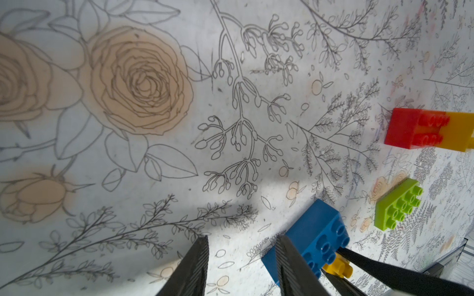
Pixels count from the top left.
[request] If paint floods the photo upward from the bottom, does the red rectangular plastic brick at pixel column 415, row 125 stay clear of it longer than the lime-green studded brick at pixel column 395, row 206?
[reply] Yes.
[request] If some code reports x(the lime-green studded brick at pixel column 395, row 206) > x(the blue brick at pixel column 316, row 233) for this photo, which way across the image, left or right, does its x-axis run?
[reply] Right.
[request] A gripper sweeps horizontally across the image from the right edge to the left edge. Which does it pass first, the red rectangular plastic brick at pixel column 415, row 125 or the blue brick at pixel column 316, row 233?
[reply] The red rectangular plastic brick.
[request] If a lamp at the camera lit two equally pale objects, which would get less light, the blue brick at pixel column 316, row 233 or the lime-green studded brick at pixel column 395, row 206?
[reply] The lime-green studded brick.
